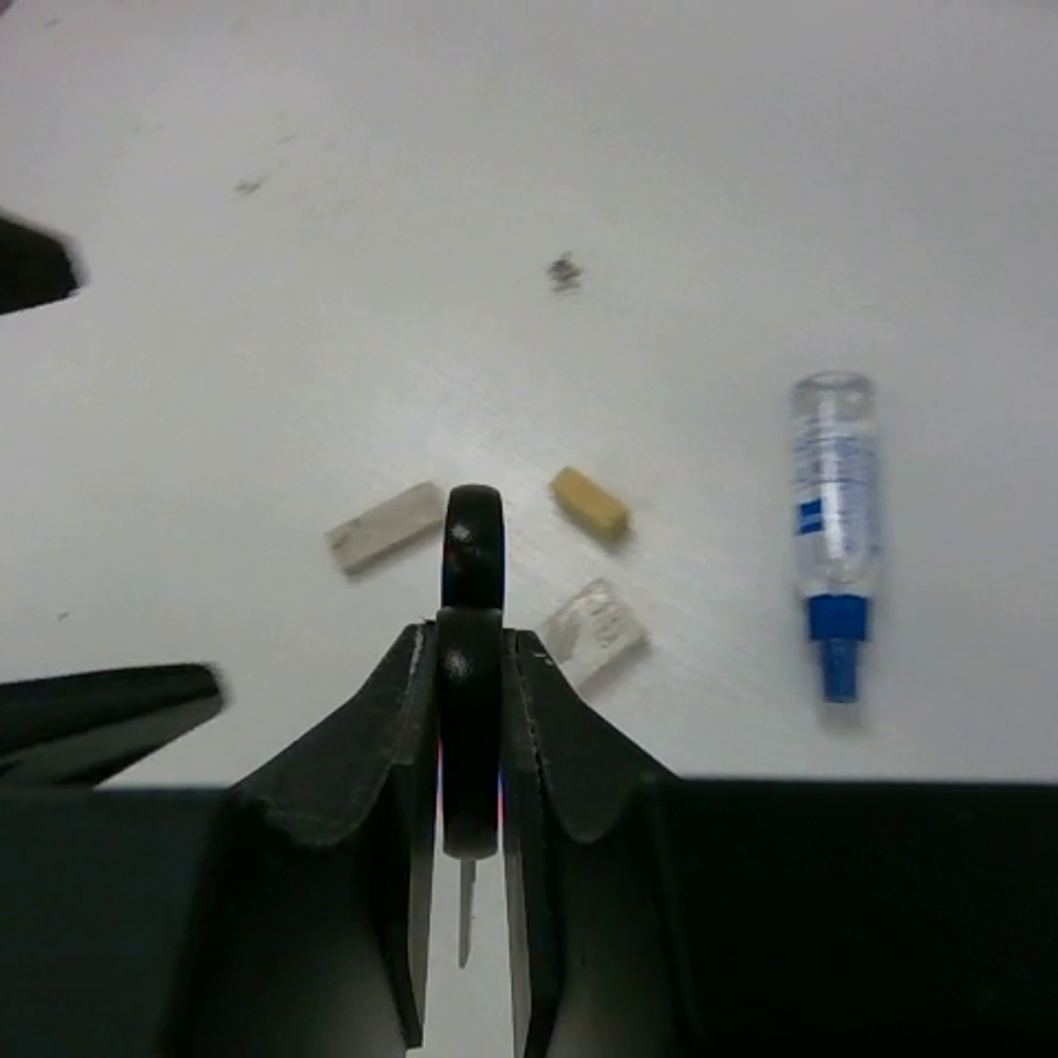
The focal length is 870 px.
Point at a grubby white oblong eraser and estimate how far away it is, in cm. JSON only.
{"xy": [591, 629], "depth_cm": 34.2}
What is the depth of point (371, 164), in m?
0.47
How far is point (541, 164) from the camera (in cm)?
44.5
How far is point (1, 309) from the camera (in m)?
0.18
